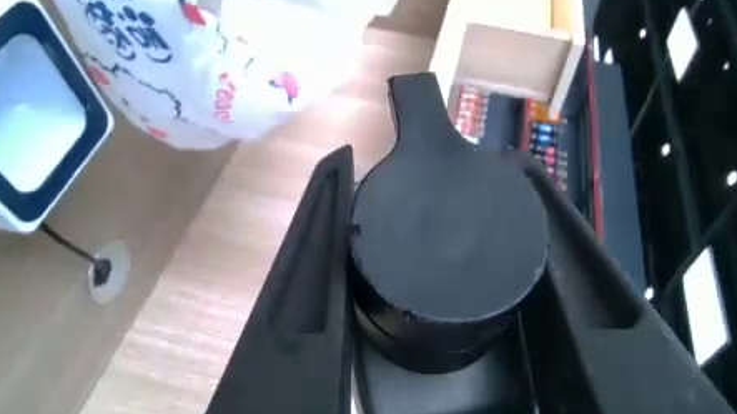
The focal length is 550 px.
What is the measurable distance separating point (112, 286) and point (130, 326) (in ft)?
0.21

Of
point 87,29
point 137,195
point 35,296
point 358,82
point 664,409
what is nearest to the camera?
point 664,409

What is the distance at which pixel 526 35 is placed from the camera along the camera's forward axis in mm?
850

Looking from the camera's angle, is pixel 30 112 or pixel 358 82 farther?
pixel 358 82

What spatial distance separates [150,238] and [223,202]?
0.377ft

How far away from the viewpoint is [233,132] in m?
0.42

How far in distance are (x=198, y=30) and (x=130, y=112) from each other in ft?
0.45

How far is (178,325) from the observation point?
1.775 ft

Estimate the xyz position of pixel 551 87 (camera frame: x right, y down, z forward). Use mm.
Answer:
(311, -203, 902)

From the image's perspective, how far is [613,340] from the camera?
72 mm

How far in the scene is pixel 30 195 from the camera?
0.939ft

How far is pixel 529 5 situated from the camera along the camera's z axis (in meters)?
1.06

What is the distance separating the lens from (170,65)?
0.33 m

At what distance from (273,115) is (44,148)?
159 mm

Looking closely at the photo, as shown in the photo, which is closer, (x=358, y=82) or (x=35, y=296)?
(x=35, y=296)

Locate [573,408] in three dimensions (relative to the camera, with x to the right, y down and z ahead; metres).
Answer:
(0.028, 0.027, 0.073)

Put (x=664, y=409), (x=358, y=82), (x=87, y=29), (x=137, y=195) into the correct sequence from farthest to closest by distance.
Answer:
(x=358, y=82) > (x=137, y=195) > (x=87, y=29) > (x=664, y=409)

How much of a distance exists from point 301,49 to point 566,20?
1.909 feet

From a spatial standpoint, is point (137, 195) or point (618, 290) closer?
point (618, 290)

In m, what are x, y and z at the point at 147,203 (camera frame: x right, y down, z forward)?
(-0.211, -0.004, 0.523)

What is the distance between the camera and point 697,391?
0.07m

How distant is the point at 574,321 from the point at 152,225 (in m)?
0.52

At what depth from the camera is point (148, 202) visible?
1.724ft
